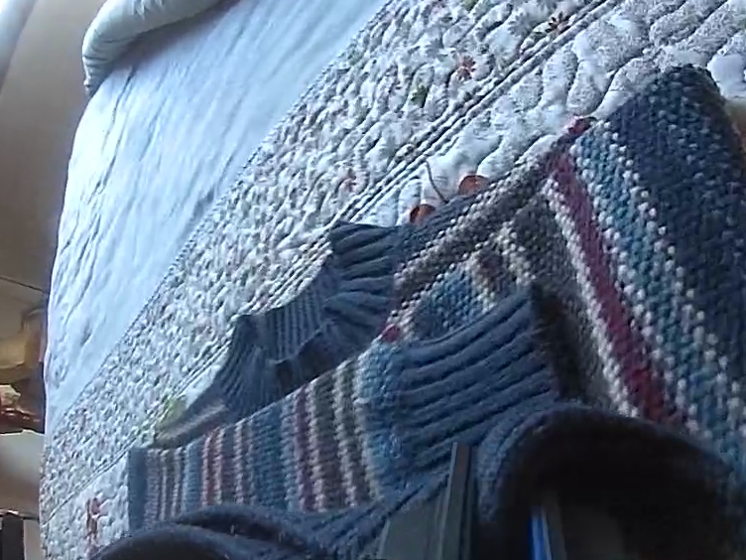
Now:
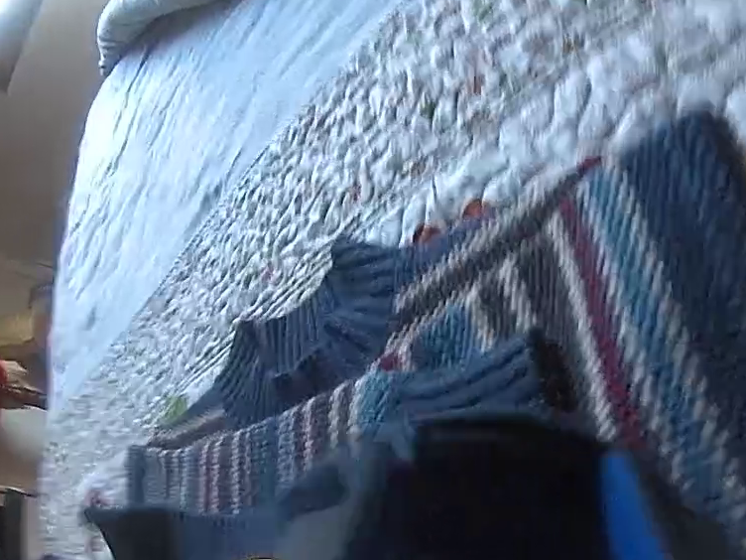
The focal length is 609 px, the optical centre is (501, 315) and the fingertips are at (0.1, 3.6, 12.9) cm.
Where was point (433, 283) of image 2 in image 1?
[431, 257]
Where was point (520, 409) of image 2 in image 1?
[526, 362]
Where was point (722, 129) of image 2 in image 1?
[704, 86]
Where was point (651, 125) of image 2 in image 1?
[637, 90]
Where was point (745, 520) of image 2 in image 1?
out of view
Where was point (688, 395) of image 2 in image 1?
[687, 326]
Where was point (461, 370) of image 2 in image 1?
[464, 332]
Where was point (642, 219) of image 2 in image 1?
[633, 173]
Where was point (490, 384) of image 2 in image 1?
[493, 340]
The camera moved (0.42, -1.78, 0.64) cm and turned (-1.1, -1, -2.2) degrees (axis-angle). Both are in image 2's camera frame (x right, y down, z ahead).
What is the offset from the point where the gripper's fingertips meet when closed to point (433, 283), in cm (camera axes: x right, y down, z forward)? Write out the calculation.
In image 1: (431, 257)
Lens distortion: small
Without the rotation = (431, 257) rotated by (1.1, 1, 2.2) degrees = (444, 243)
Parallax in y = 243 - 283 = -40 px
Pixels from centre = 243 - 315 = -72 px
Depth = (focal length · move down - pixels from centre · move ahead) / parallax = (609 · (-1.78) - (-72) · 0.64) / (-40) = (-1084.02 - (-46.08)) / (-40) = -1037.94 / (-40) = 25.9 cm
Right of the camera = (x - centre x) · depth / focal length = (433 - 501) · 25.9 / 609 = -2.9 cm
Down from the camera = (y - centre y) · depth / focal length = (283 - 315) · 25.9 / 609 = -1.4 cm
Offset = (right, down, depth) - fingertips = (-2.9, -1.4, 25.9) - (0.1, 3.6, 12.9) = (-3.0, -5.0, 13.0) cm
If I closed now, would that point be between the fingertips? no
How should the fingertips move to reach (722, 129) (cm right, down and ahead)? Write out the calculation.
In image 1: (704, 86)
Lens distortion: too large to triangulate
Estimated depth ≈ 16.2 cm
Right of the camera ≈ 6.4 cm
Down from the camera ≈ -5.4 cm
Offset = (right, down, depth) - fingertips = (6.4, -5.4, 16.2) - (0.1, 3.6, 12.9) = (6.3, -9.0, 3.3) cm
If I closed now, would that point be between the fingertips? no
